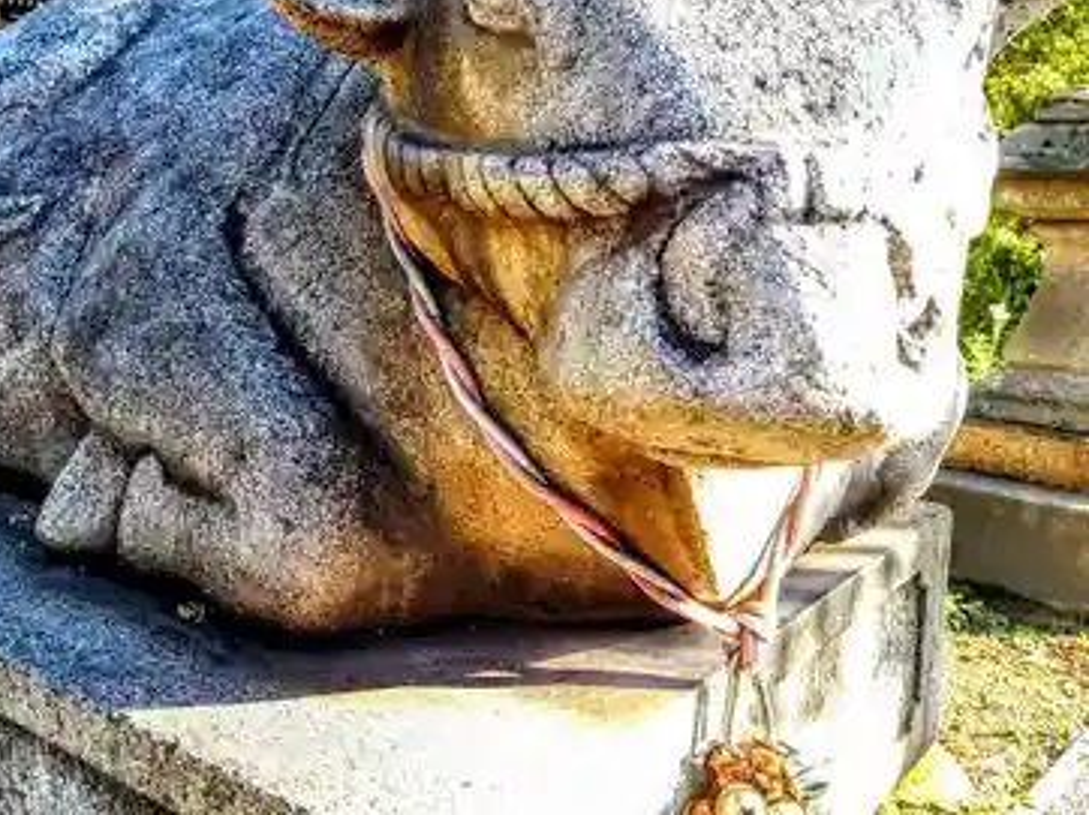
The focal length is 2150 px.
1. Is the point at (729,233) or the twisted straw rope the nearer one?
a. the twisted straw rope
b. the point at (729,233)
b.
2. Taking depth into account, what's the distance between the twisted straw rope at pixel (576,515) and the point at (464,49)?
a. 1.0 feet
b. 1.5 feet
b.
3. How far into the scene is the point at (464,49), counting from the camera?
a. 9.1 feet
b. 3.0 feet
c. 4.4 feet
d. 6.3 feet
d.
